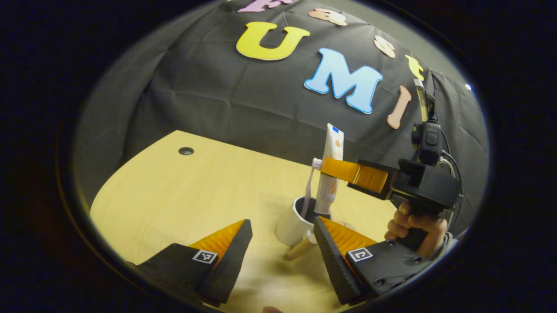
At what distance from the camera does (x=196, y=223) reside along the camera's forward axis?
0.232m

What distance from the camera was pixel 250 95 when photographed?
619mm

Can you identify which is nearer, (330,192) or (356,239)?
(356,239)

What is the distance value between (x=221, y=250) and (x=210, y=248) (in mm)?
10

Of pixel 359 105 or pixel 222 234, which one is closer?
pixel 222 234

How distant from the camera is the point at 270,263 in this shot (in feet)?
0.674

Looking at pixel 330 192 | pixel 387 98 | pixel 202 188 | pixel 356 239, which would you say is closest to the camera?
pixel 356 239

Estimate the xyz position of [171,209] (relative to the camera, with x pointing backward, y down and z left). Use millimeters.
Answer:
(-231, 132, 245)

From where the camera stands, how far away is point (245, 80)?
22.65 inches

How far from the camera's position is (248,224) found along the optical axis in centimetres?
13.3

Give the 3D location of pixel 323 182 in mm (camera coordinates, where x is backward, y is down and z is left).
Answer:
(-226, 45, -79)

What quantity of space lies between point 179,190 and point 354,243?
1.252 feet

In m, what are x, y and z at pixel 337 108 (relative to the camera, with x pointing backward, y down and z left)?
(-0.651, -0.306, -0.318)

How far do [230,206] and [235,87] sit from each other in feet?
2.031

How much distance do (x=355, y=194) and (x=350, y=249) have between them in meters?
0.594

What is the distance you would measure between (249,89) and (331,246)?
72.5cm

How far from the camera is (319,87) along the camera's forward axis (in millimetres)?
598

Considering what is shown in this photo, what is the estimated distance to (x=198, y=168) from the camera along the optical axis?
0.394 meters

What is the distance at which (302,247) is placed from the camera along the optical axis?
0.182 meters

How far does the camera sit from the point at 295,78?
57.8cm

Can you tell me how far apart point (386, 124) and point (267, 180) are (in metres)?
0.830

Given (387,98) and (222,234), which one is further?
(387,98)

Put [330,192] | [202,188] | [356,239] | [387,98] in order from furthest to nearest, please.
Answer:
[387,98]
[202,188]
[330,192]
[356,239]
